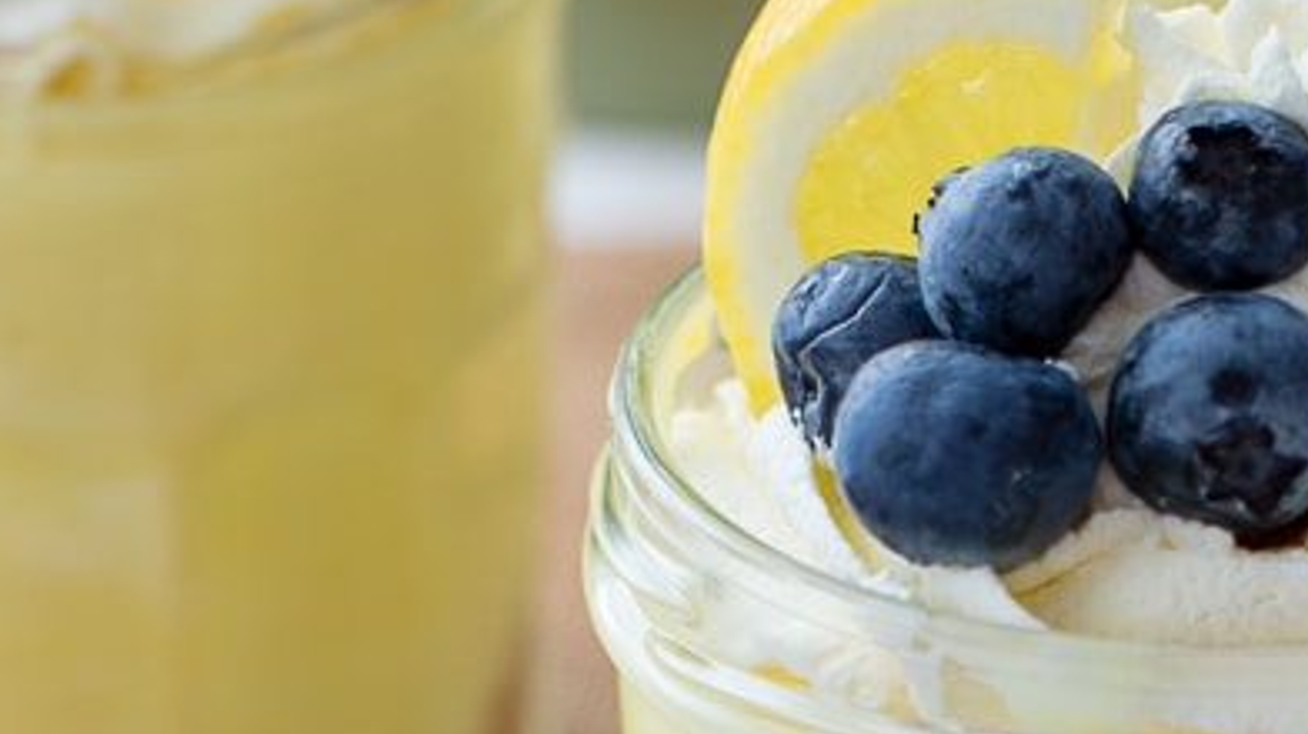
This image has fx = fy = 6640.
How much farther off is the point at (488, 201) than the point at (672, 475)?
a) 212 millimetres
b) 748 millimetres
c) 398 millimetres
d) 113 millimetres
d
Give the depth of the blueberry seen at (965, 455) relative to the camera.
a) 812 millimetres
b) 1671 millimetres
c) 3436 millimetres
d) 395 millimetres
d
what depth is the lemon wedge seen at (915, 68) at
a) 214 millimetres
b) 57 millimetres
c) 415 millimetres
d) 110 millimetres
c
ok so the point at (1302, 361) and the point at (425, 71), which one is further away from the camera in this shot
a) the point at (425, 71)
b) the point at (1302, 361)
a
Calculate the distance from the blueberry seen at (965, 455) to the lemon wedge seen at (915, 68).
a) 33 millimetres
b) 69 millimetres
a
